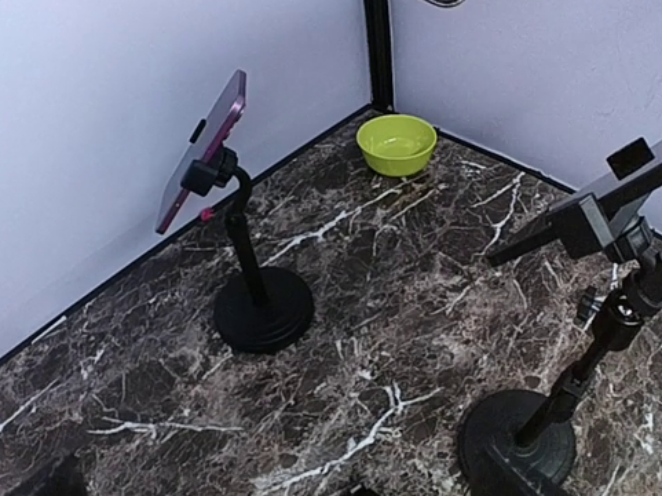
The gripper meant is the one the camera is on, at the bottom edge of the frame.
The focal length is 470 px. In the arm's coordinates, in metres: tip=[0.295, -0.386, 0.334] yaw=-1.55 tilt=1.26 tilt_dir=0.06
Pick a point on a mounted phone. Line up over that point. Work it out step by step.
Mounted phone: at (203, 149)
Spot straight below the gripper: below the picture
Gap right in the picture ≈ -0.068 m
Gap up in the picture ≈ 0.280 m
Picture right, in the arm's axes = (cos(yaw), sin(yaw)) = (cos(-1.55), sin(-1.55)) = (0.021, -1.000)
Picture up, in the arm's axes = (-sin(yaw), cos(yaw)) = (1.000, 0.021)
Move = gap right * picture right + gap up * picture up = -0.068 * (0.021, -1.000) + 0.280 * (1.000, 0.021) = (0.279, 0.074) m
Goal = tip + move = (0.295, -0.386) + (0.279, 0.074) = (0.574, -0.312) m
Distance to move = sqrt(0.279^2 + 0.074^2) = 0.289 m
Lined up to begin with (within 0.02 m)? 0.289 >= 0.02, so no
